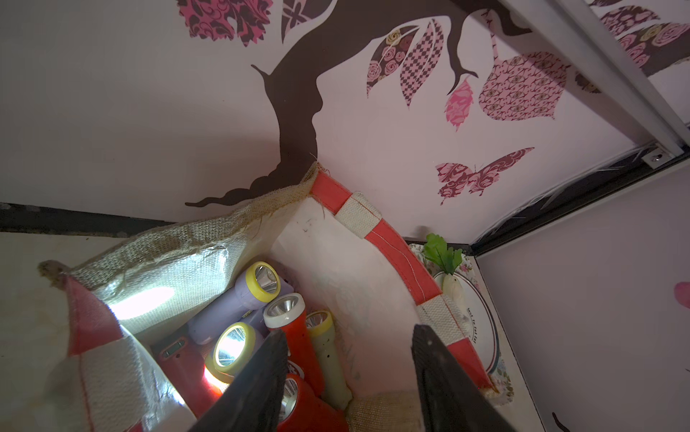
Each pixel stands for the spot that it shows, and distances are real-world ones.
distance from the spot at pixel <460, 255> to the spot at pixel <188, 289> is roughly 56.8 cm
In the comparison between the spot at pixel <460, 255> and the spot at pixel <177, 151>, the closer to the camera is the spot at pixel <177, 151>.
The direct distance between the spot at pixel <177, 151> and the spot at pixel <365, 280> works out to 27.2 cm.
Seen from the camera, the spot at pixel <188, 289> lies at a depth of 21.9 cm.
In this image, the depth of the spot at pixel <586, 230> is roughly 56.0 cm.
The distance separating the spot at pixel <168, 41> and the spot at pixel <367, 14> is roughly 17.5 cm.
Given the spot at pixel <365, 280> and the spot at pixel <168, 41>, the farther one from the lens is the spot at pixel <365, 280>.
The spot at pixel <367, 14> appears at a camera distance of 21.7 cm.
